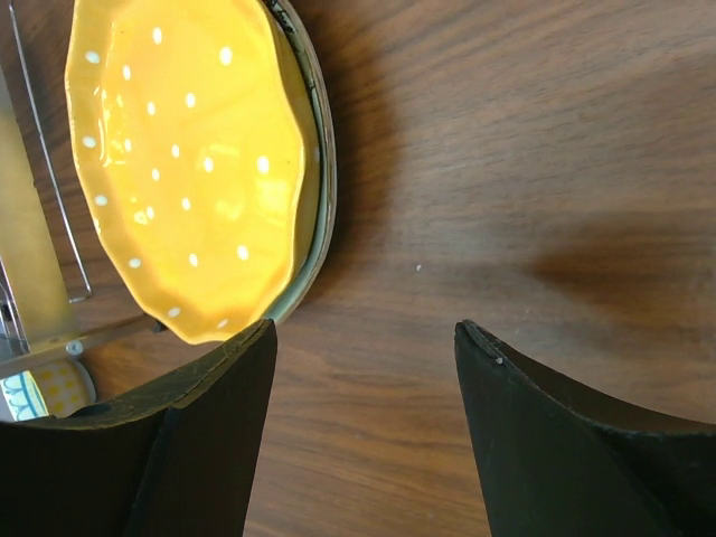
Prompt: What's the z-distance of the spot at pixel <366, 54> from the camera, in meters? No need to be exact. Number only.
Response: 0.19

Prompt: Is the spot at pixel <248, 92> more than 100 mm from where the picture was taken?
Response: yep

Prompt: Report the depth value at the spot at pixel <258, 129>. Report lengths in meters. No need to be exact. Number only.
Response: 0.19

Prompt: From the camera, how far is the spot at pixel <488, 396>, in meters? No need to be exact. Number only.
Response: 0.11

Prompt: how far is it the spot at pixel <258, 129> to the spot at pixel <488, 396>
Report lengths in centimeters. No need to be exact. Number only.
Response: 15

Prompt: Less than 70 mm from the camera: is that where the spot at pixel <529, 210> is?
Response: nope

